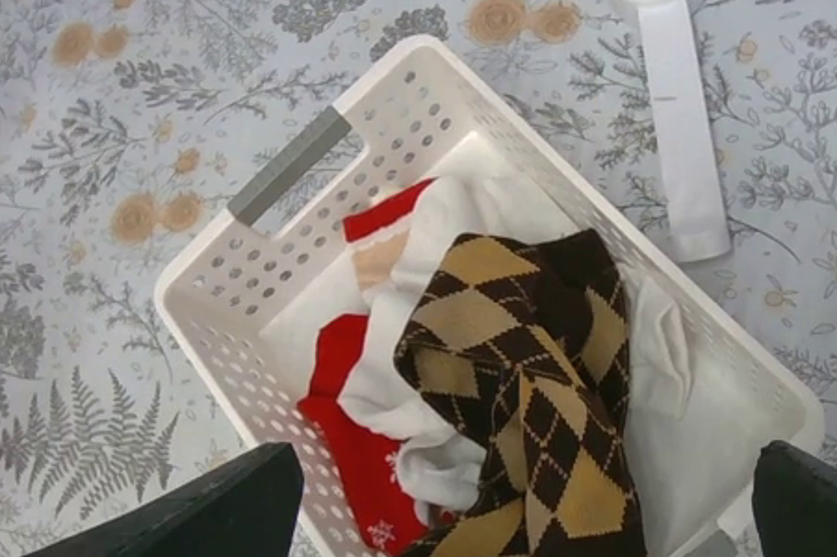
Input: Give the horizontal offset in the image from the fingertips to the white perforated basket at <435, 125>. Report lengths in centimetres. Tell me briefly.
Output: Roughly 5.4 centimeters left for the white perforated basket at <435, 125>.
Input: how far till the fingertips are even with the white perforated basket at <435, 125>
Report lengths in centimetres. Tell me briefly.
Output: About 32.7 centimeters, forward only.
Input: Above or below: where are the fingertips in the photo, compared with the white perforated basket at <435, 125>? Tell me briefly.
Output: In the photo, the fingertips are below the white perforated basket at <435, 125>.
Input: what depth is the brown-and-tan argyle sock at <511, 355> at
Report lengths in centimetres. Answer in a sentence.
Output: I'd estimate 37.6 centimeters.
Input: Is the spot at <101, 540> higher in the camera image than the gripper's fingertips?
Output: No.
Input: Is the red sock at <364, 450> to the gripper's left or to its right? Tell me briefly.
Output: Looks like left.
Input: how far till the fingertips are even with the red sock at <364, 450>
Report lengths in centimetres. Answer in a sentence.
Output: I'd say 15.4 centimeters.
